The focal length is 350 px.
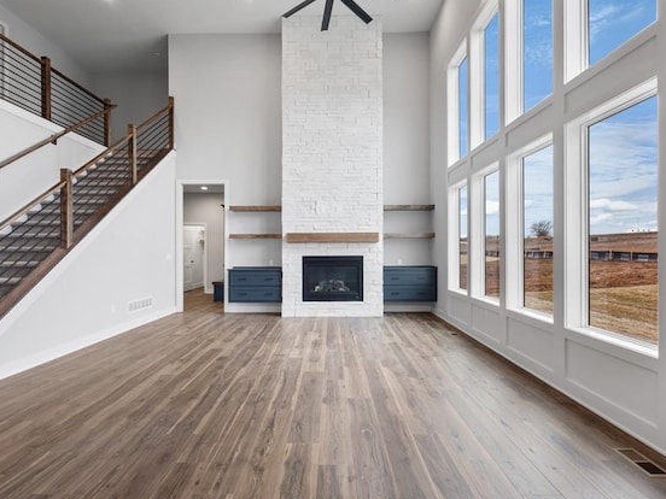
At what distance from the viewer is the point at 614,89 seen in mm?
2361

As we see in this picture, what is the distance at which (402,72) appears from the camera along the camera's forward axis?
693 cm

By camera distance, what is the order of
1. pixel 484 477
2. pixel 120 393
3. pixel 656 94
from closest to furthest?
pixel 484 477
pixel 656 94
pixel 120 393

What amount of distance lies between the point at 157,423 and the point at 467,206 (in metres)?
4.55

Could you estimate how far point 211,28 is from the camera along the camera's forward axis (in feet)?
22.2

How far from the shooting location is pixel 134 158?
219 inches

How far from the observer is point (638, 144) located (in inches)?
91.6

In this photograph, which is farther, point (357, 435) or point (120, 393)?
point (120, 393)

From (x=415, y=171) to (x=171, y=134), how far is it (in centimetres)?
479

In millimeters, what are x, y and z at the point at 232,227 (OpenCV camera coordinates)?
(-1956, -435, 6840)

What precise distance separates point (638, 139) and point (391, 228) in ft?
15.1

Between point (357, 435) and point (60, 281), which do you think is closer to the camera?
point (357, 435)

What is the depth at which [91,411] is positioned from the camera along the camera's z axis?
2.53 meters

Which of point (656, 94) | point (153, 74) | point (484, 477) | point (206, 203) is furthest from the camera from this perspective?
point (206, 203)

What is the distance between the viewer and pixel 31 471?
183 cm

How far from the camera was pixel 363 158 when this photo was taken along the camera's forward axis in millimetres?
6461

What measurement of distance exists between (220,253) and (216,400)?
777cm

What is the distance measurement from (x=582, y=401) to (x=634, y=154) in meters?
1.78

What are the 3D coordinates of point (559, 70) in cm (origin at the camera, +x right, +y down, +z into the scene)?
(188, -149, 293)

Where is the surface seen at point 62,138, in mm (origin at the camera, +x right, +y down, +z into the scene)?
(-4460, -1840, 5784)

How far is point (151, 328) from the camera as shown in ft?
17.1

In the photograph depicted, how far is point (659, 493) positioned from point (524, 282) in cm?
229

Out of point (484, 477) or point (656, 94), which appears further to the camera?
point (656, 94)
